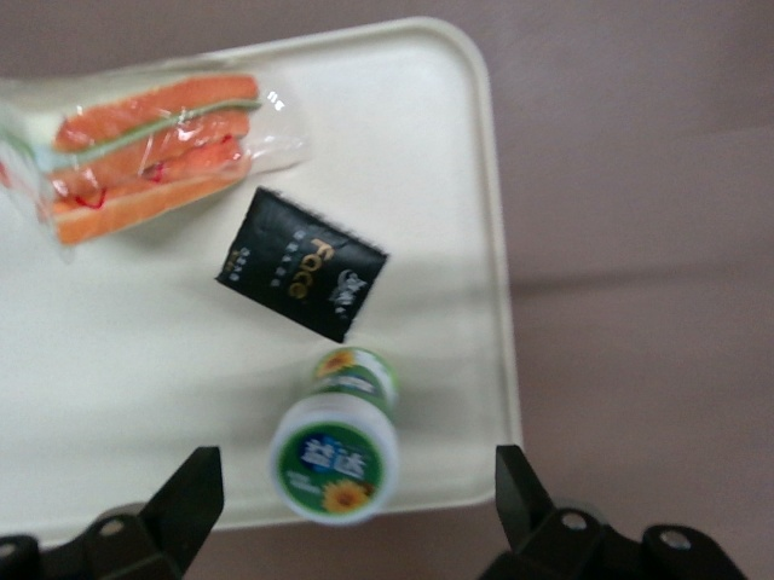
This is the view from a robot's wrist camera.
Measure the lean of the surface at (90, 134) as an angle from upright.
31 degrees

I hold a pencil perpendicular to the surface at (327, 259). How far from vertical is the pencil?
4 degrees

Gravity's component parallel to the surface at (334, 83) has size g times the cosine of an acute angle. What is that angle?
89 degrees

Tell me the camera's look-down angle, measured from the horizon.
77 degrees

